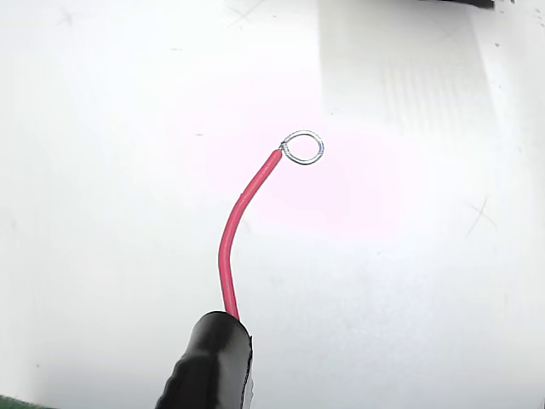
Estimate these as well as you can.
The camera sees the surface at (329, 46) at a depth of 300 millimetres.
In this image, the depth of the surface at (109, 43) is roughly 301 millimetres.
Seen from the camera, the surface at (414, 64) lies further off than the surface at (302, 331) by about 60 millimetres.
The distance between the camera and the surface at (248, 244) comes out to 253 millimetres.
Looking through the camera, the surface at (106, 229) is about 254 millimetres away.
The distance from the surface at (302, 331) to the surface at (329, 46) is 151 millimetres.
